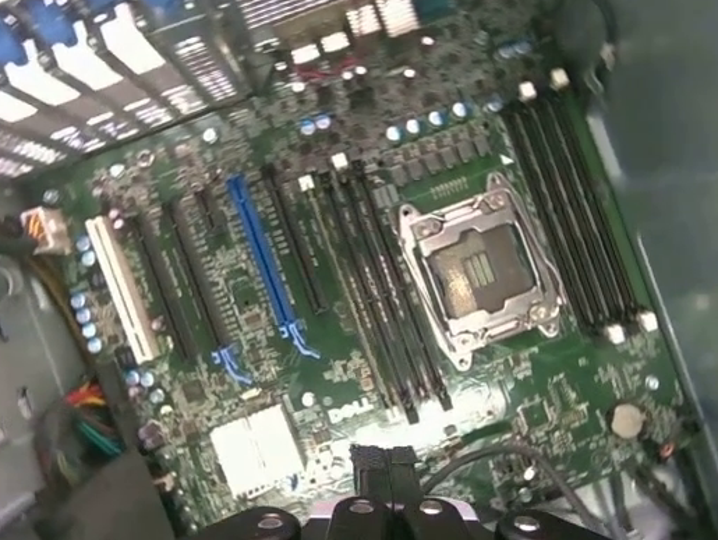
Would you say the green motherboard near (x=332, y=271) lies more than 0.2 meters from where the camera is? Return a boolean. true
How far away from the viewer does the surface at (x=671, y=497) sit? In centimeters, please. 34.1 centimeters
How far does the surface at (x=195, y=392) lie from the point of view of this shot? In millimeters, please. 322 millimeters
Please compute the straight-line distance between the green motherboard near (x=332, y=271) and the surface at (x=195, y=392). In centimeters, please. 10.7 centimeters
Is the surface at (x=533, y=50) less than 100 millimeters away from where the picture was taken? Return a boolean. false
